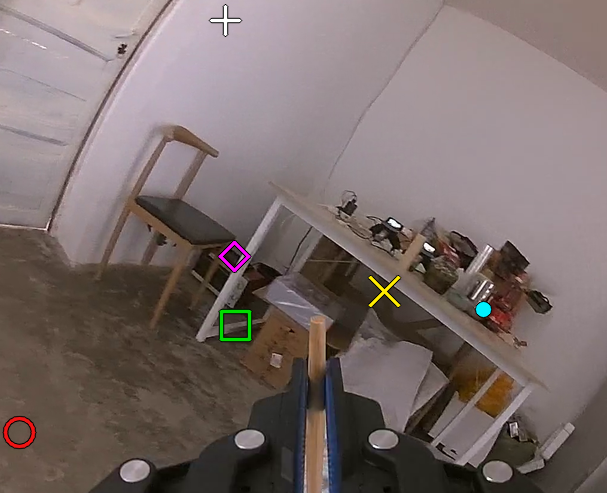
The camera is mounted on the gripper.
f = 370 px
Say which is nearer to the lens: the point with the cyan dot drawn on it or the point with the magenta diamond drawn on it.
point with the cyan dot drawn on it

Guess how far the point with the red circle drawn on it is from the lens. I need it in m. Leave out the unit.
0.59

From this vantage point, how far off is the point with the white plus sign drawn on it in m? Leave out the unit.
1.36

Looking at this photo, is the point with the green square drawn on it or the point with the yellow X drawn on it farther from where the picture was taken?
point with the yellow X drawn on it

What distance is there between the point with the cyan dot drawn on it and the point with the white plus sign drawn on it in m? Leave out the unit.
1.68

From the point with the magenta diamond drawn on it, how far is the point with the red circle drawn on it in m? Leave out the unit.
1.57

